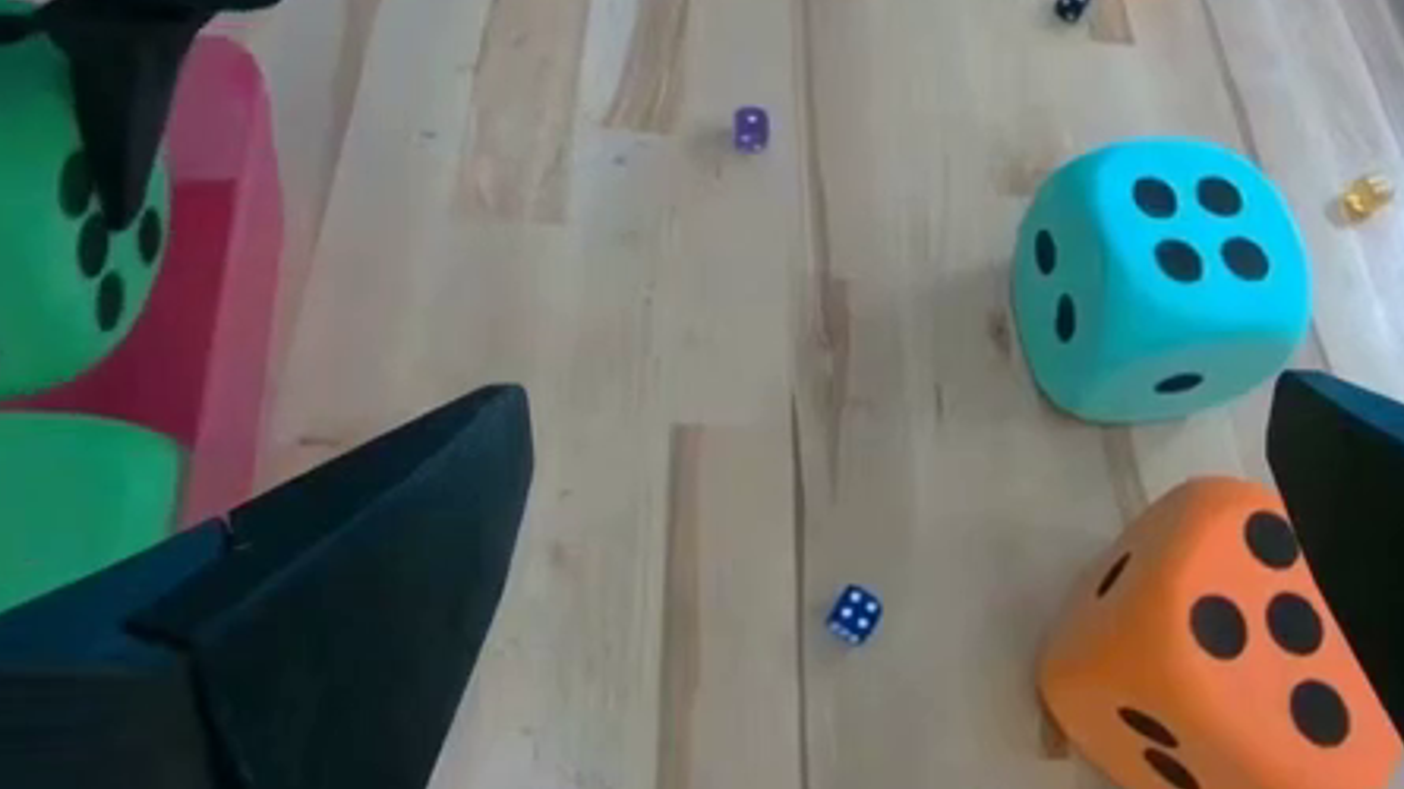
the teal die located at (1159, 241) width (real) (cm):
10.3
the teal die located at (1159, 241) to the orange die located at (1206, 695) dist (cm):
14.3
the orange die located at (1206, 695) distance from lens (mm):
267
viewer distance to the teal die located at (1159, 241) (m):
0.344
